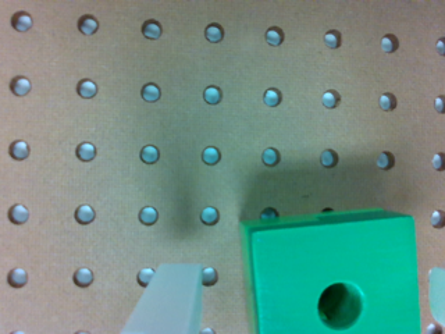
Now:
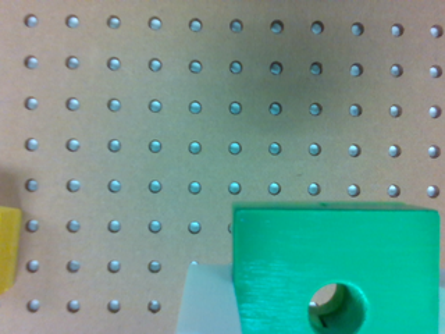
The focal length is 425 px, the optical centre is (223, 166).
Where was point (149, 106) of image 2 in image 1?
[76, 88]
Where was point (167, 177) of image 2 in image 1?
[105, 200]
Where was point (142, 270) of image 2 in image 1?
out of view
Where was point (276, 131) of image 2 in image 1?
[272, 130]
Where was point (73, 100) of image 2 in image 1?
out of view
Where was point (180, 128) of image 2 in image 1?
[125, 124]
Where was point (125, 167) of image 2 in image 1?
[37, 184]
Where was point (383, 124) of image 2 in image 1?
[425, 122]
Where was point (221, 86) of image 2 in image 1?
[191, 61]
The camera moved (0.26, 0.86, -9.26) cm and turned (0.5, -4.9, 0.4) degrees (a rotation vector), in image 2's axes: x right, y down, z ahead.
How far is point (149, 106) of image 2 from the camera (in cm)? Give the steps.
Same point in image 1: (76, 88)
Lens distortion: small
Without the rotation = (76, 88) rotated by (-0.5, 4.9, -0.4) degrees = (115, 95)
Shift in x = 115 − 149 = -34 px
Pixels from centre = 115 − 223 = -108 px
Depth = (focal length × move right − pixels from centre × move ahead) ÷ shift = (425 × 0.26 − (-108) × (-9.26)) ÷ (-34) = (110.5 − 1000.08) ÷ (-34) = -889.58 ÷ (-34) = 26.2 cm
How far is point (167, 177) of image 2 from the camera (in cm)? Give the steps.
Same point in image 1: (105, 200)
Lens distortion: small
Without the rotation = (105, 200) rotated by (-0.5, 4.9, -0.4) degrees = (144, 204)
Shift in y = 204 − 177 = 27 px
Pixels from centre = 204 − 166 = 38 px
Depth = (focal length × move down − pixels from centre × move ahead) ÷ shift = (425 × 0.86 − 38 × (-9.26)) ÷ 27 = (365.5 − (-351.88)) ÷ 27 = 717.38 ÷ 27 = 26.6 cm
